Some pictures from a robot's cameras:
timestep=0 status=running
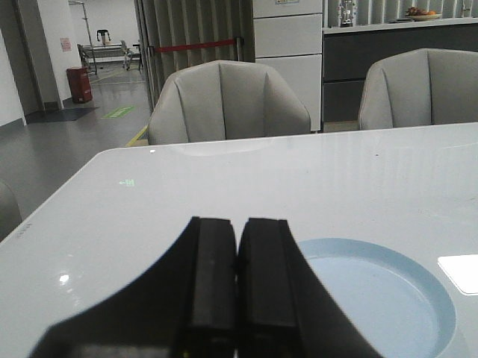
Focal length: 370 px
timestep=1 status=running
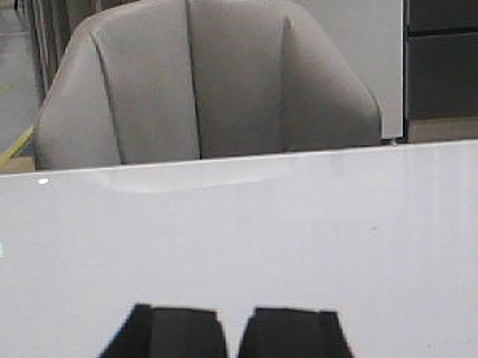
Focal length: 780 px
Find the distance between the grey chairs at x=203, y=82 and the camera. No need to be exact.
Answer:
It's 1179 millimetres away.
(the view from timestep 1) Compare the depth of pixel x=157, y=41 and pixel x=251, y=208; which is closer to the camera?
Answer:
Looks like pixel x=251, y=208.
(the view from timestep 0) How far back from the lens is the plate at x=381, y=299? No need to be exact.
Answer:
I'd estimate 365 millimetres.
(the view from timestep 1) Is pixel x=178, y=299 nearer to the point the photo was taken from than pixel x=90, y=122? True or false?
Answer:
True
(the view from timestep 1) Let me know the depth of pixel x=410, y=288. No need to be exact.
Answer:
That's 572 millimetres.
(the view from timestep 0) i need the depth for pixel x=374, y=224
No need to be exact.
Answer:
Close to 493 millimetres.
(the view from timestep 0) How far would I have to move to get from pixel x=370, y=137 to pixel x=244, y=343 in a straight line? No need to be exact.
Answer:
Roughly 827 millimetres.
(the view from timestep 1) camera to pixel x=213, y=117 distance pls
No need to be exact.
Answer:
Its depth is about 1180 millimetres.
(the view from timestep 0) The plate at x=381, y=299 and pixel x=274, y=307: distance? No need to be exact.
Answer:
That's roughly 335 millimetres.
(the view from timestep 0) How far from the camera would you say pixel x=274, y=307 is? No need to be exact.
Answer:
76 millimetres from the camera.
